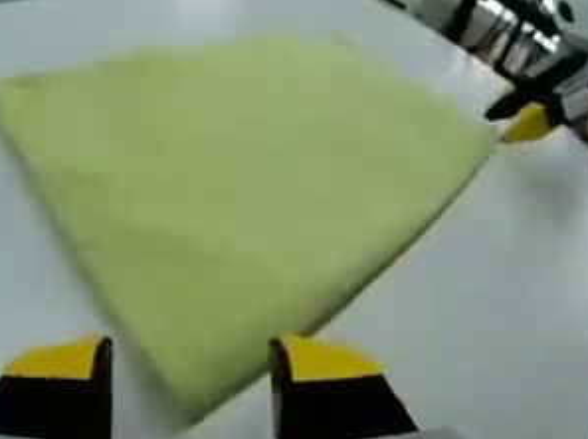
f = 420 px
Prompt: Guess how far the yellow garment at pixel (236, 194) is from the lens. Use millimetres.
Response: 206

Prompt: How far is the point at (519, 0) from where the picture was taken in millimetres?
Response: 644

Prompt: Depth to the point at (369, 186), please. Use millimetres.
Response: 254

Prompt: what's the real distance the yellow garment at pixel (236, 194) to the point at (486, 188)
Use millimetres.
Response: 215

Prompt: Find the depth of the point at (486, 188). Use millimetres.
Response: 315

